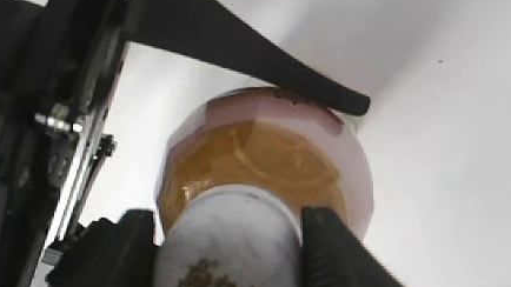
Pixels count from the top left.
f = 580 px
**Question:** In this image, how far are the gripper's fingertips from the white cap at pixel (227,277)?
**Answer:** 0.011 metres

